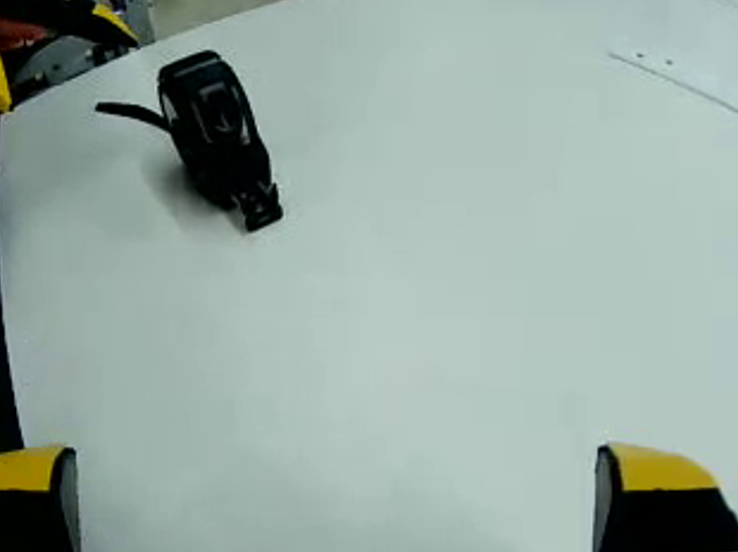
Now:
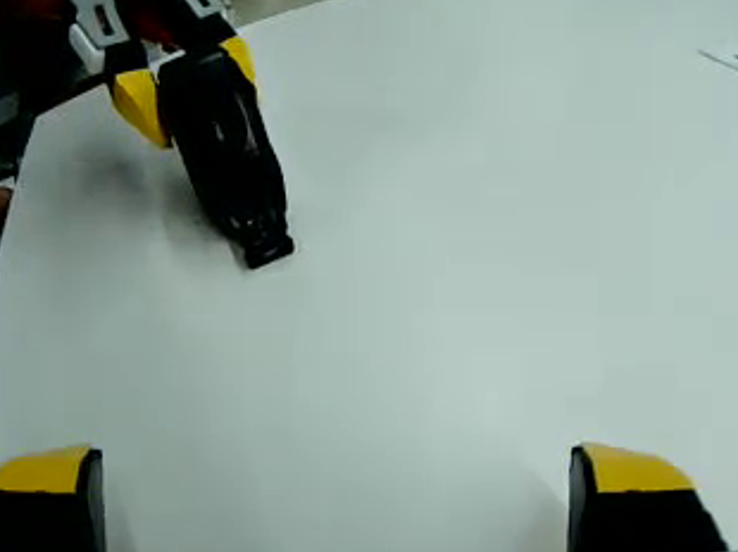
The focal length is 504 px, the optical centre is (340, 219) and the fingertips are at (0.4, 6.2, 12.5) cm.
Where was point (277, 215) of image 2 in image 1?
[268, 189]
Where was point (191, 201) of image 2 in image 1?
[184, 181]
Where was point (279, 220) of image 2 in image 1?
[271, 192]
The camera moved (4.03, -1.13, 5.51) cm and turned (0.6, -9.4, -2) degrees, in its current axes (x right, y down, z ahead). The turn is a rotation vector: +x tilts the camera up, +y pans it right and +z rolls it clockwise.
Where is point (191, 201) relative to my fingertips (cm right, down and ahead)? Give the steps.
In image 1: (184, 181)
Lens distortion: small
Without the rotation = (184, 181) rotated by (-0.6, 9.4, 2) degrees = (272, 184)
Parallax in x = 272 − 191 = 81 px
Pixels from centre = 272 − 340 = -68 px
Depth = (focal length × move right − pixels from centre × move ahead) ÷ parallax = (504 × 4.03 − (-68) × 5.51) ÷ 81 = (2031.12 − (-374.68)) ÷ 81 = 2405.8 ÷ 81 = 29.7 cm
Right of the camera ≈ -9.0 cm
Down from the camera ≈ -1.1 cm
From the fingertips = (right, down, depth) − fingertips = (-9.0, -1.1, 29.7) − (0.4, 6.2, 12.5) = (-9.4, -7.3, 17.2) cm
Between the fingers? no
